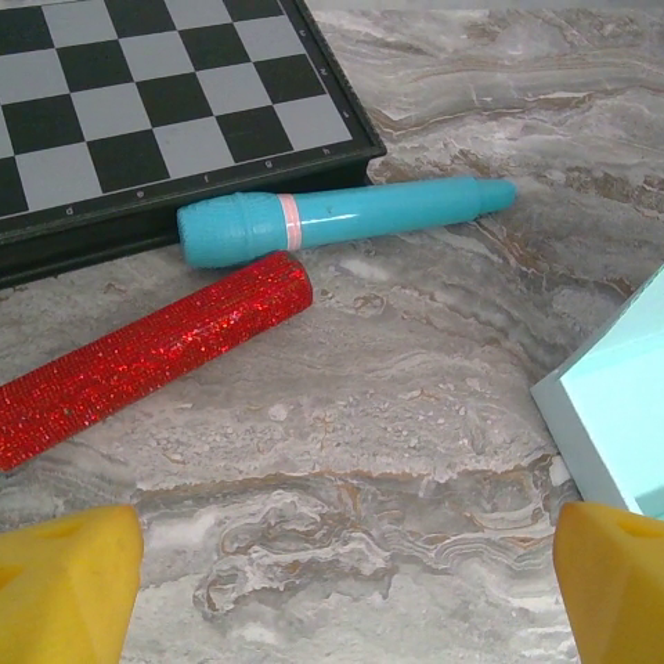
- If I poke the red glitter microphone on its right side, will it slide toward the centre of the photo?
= no
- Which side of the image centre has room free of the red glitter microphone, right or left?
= right
